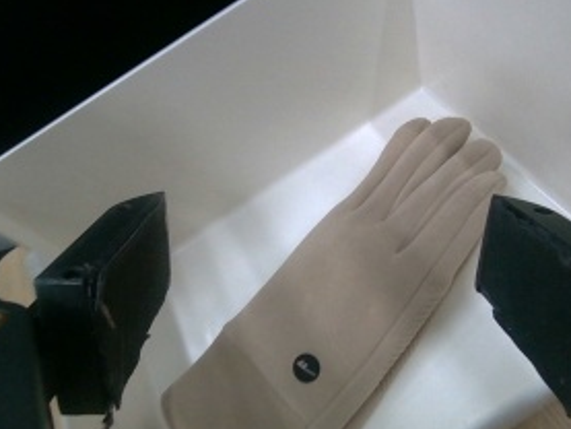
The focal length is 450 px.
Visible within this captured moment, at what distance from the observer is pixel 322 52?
0.270 meters

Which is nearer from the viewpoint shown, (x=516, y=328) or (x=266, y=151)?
(x=516, y=328)

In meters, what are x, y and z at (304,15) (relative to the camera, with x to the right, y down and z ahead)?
(0.010, -0.111, 0.247)

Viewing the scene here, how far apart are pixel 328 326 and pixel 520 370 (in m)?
0.098

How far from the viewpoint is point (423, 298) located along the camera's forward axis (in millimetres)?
235

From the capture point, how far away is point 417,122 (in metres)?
0.281

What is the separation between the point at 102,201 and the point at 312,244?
5.11 inches

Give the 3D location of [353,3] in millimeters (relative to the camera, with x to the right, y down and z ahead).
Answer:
(39, -123, 257)

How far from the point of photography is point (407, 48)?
0.981 feet

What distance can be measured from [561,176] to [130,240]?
0.254m

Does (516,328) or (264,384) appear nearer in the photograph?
(516,328)

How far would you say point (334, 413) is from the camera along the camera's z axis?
0.764ft

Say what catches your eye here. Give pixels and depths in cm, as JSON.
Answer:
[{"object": "glove", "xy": [359, 285], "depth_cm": 24.4}, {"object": "bin", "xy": [184, 130], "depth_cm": 26.3}]

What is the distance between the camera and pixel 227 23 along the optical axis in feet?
0.752

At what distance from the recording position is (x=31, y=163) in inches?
9.18

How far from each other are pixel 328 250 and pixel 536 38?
147mm

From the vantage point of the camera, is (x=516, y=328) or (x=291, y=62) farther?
(x=291, y=62)

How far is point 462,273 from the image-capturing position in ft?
0.842
